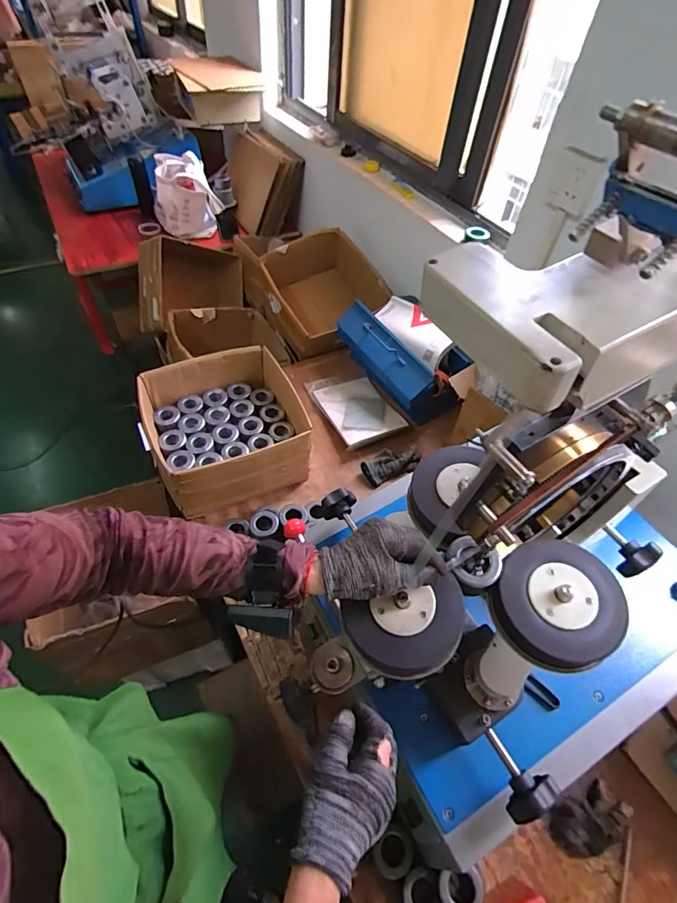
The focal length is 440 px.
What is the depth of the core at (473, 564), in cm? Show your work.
Edges: (459, 537), (490, 587)
Real size: about 6.7 cm
Apparent size = sqrt((490 - 459)^2 + (587 - 537)^2) = 59 px
Distance from the camera = focal length * real size / apparent size = 440 * 6.7 / 59 = 50.0 cm
